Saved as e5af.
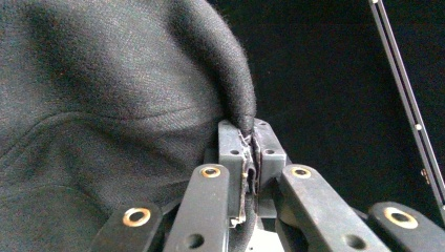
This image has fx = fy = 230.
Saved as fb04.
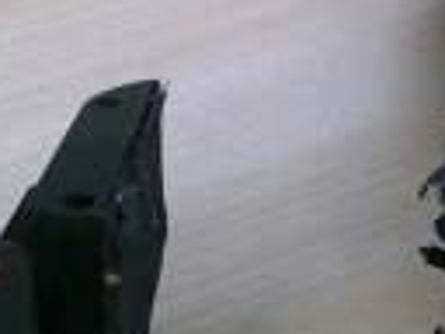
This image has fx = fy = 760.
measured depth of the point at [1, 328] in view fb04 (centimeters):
6
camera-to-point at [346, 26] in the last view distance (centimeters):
17
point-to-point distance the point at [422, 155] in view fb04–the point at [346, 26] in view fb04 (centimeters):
3
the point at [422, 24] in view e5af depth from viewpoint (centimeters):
86
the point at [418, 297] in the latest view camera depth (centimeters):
15
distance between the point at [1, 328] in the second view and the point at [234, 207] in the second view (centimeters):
9
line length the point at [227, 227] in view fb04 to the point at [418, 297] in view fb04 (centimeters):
4
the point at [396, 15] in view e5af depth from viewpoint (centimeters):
90
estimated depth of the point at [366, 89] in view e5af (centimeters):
99
